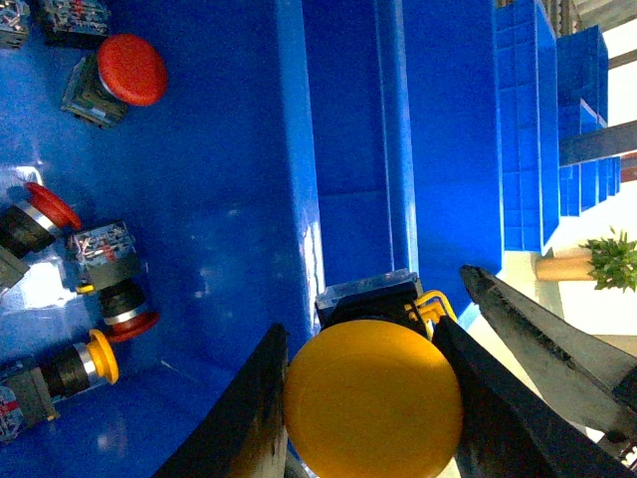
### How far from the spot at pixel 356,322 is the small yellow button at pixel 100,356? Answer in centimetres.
They're about 24.8 cm apart.

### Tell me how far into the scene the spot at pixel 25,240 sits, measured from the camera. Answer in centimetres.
Roughly 23.8 cm from the viewpoint.

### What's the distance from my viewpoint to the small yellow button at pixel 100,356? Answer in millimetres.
I'd estimate 269 mm.

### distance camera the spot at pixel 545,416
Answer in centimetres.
It's roughly 6.7 cm from the lens.

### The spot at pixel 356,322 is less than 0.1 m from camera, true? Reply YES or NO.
YES.

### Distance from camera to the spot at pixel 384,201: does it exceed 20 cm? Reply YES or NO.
YES.

